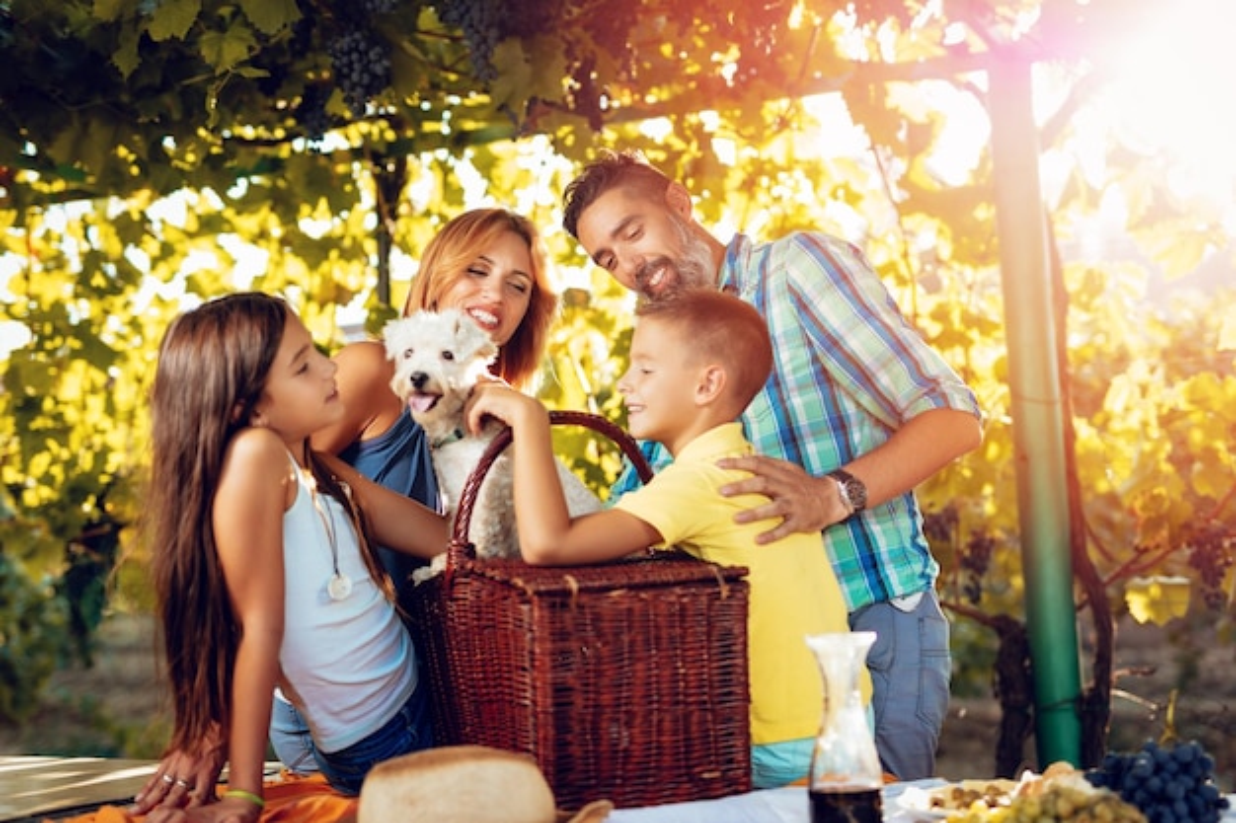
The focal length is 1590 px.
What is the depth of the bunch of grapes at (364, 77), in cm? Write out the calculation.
Opposite edges: (360, 29), (360, 115)
Actual span: about 20.3 cm
Span in the image = 115 - 29 = 86 px
Distance from the camera = focal length * actual span / span in the image = 1590 * 20.3 / 86 = 375.3 cm
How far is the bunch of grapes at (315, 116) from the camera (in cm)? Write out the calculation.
Opposite edges: (313, 83), (313, 141)
Actual span: about 15.3 cm
Span in the image = 141 - 83 = 58 px
Distance from the camera = focal length * actual span / span in the image = 1590 * 15.3 / 58 = 419.4 cm
